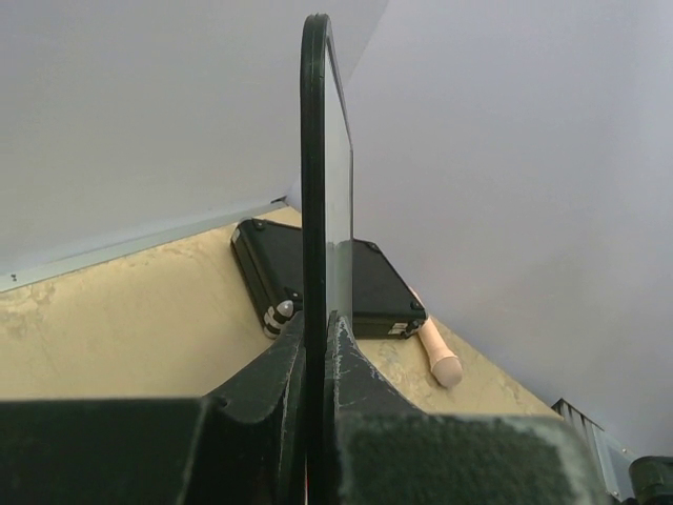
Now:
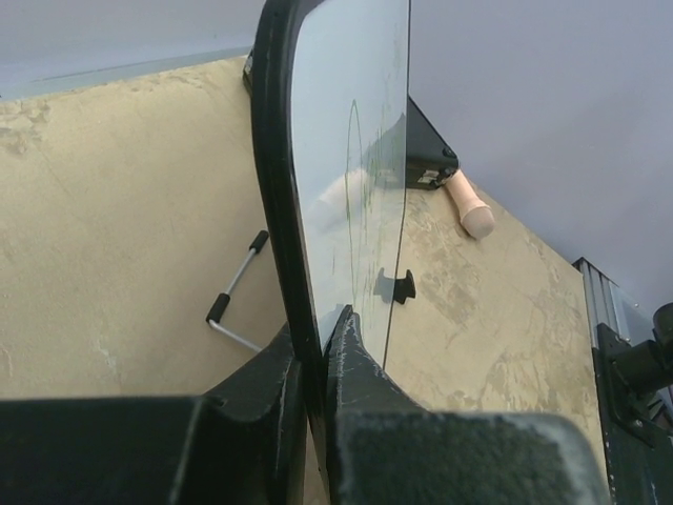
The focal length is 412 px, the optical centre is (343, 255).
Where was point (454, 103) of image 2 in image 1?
[424, 256]
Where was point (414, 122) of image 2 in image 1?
[384, 279]
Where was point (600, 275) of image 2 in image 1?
[583, 417]
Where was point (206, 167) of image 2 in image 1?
[186, 334]
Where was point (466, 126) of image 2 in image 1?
[436, 275]
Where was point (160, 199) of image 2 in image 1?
[139, 370]
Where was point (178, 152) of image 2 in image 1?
[162, 321]
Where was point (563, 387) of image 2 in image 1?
out of view
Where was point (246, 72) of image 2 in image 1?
[233, 239]
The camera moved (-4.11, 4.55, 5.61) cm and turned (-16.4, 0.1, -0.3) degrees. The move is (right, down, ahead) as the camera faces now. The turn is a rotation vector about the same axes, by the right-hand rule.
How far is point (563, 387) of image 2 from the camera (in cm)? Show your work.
In image 1: out of view, so can't triangulate
Depth ≈ 52.2 cm
